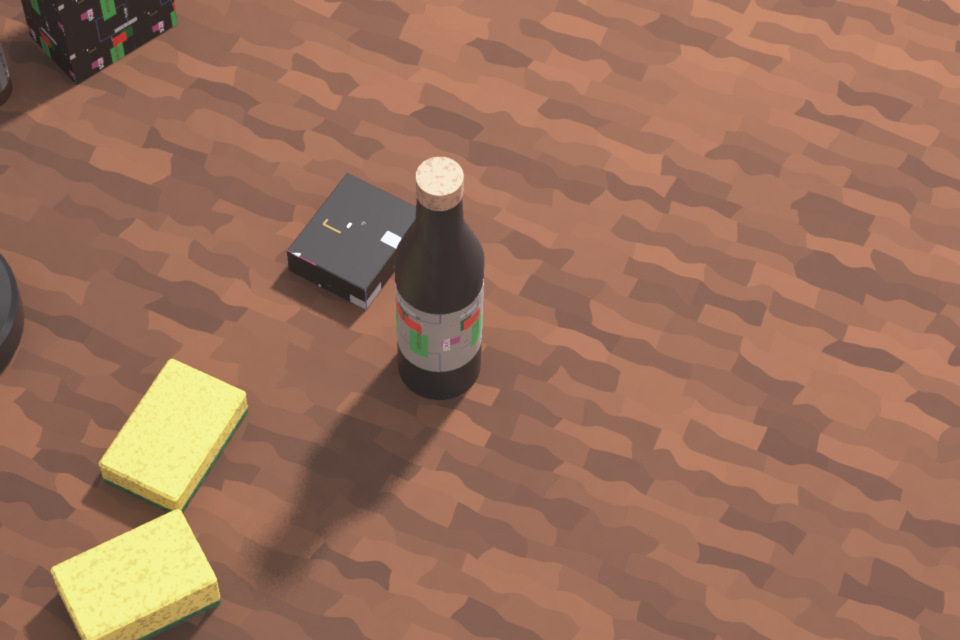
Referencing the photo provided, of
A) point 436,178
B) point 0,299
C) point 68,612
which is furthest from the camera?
point 0,299

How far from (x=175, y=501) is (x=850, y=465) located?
1.545 ft

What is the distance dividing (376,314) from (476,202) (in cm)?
12.5

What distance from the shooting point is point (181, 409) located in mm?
1452

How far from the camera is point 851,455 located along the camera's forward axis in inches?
57.98

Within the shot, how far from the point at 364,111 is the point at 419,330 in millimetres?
275

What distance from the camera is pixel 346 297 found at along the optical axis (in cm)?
153.0

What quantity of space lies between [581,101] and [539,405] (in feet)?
0.91

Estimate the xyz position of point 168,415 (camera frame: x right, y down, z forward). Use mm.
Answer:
(-216, 66, 1449)

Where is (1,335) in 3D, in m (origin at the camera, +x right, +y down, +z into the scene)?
(-0.338, 0.011, 1.474)

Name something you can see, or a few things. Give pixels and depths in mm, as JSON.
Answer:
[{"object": "sponge", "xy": [138, 582], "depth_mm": 1370}]

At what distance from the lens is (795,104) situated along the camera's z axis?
1638 millimetres

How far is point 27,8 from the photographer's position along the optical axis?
63.84 inches

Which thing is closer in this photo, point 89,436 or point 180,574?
point 180,574

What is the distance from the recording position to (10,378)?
149.4 cm

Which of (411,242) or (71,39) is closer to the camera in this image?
(411,242)

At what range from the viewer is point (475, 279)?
4.527 ft

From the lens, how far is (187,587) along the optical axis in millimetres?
1369
